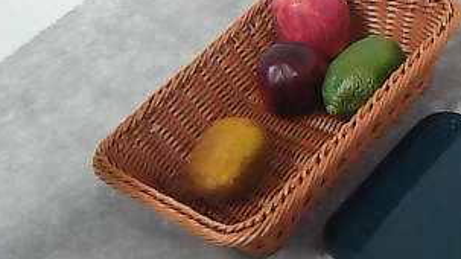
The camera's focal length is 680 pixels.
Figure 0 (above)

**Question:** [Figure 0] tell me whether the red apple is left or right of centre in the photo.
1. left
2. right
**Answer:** 2. right

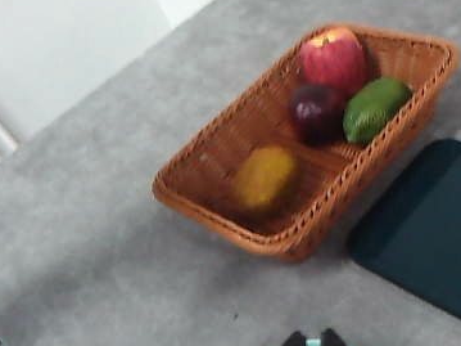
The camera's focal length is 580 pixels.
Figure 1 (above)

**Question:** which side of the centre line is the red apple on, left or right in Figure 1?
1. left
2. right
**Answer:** 2. right

